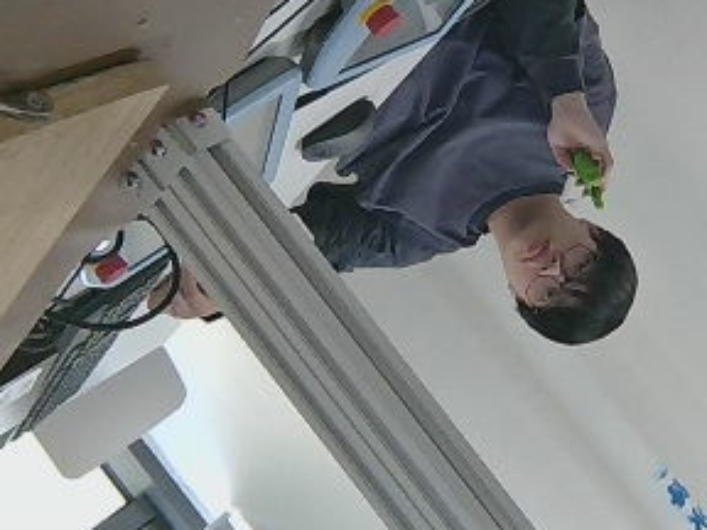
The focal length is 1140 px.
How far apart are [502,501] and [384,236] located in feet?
4.362

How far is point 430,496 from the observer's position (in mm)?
573

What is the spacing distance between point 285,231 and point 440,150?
1.200 m

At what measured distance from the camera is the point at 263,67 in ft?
3.217

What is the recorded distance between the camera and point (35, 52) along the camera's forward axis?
1.459ft

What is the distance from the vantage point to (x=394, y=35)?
1.072 m

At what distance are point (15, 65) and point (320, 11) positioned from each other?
549 mm

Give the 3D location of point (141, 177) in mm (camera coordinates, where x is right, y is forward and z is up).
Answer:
(-110, 619, 46)

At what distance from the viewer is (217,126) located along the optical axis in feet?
1.994

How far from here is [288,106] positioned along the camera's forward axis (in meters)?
1.047

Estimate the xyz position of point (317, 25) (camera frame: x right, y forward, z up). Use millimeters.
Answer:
(-31, 989, 207)

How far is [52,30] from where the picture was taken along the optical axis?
1.438 feet

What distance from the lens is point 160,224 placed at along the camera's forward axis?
62.9 centimetres

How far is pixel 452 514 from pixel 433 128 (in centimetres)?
120.5

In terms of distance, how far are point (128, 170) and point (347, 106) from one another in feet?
2.512

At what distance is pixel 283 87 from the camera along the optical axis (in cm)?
98.8

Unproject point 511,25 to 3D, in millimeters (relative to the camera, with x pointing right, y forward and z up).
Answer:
(232, 1663, 355)

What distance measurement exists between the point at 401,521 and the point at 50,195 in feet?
0.766
